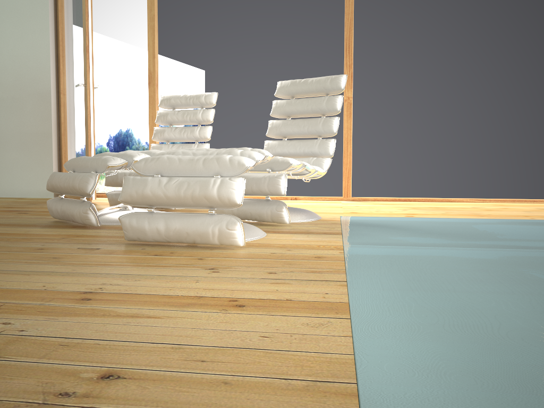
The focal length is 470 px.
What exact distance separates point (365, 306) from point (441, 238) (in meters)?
1.22

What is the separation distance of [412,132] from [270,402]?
389cm

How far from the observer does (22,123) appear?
4632 millimetres

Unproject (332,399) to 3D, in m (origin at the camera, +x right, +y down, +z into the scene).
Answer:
(0.09, 0.33, 0.73)

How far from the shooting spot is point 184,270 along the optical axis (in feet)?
5.23

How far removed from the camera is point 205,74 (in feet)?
14.8

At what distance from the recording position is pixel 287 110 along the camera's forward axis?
3375 millimetres

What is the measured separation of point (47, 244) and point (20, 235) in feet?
1.16

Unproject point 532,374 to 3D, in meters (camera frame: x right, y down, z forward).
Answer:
(0.45, 0.32, 0.82)

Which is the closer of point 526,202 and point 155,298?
point 155,298

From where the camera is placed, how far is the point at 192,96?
4121mm

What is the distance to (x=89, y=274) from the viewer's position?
1530 millimetres

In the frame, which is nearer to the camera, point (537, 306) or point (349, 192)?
point (537, 306)

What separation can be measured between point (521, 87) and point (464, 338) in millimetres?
3838

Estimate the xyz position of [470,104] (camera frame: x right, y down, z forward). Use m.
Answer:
(1.78, -0.76, 4.22)

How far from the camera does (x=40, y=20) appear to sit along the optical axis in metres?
4.54

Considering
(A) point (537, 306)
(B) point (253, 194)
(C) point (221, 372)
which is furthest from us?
(B) point (253, 194)

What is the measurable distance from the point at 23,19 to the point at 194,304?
4466 mm

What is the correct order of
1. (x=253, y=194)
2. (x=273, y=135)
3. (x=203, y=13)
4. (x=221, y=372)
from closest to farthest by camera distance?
(x=221, y=372)
(x=253, y=194)
(x=273, y=135)
(x=203, y=13)

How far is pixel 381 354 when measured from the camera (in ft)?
2.95

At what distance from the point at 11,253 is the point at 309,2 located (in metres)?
3.45

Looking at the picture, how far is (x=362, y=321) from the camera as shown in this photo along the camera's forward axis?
109 cm

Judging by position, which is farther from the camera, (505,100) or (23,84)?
(23,84)
